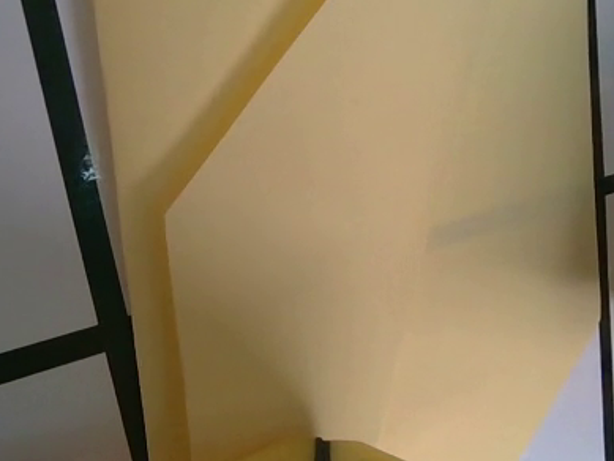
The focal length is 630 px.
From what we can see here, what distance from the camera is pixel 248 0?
89 mm

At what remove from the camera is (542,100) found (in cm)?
11.8

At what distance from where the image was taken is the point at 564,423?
0.437 ft

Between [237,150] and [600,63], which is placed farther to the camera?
[600,63]

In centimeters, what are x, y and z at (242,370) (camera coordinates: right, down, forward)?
(-1.0, 2.1, 9.4)

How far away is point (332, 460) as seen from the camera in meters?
0.082

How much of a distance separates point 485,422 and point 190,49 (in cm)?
8.8

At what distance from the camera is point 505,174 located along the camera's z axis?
11.6 cm

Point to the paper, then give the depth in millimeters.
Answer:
[365,177], 101 millimeters

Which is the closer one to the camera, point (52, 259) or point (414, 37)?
point (52, 259)

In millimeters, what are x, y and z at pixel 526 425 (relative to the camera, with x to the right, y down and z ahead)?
(45, 40, 127)

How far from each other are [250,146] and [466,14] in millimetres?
46

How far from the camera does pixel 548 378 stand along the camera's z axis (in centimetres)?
12.9

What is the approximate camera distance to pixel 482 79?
110mm

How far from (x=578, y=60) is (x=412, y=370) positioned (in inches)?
2.68

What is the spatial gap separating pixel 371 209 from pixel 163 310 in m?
0.037

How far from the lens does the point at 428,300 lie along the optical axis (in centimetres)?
11.1
